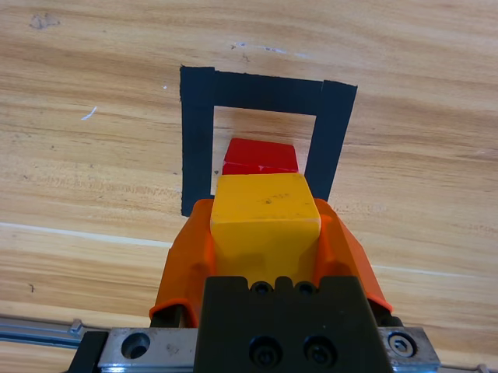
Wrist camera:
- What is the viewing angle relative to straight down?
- 28 deg
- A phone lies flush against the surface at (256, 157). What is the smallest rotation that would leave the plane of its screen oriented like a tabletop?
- 88 deg
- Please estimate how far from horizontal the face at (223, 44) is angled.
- 0 deg
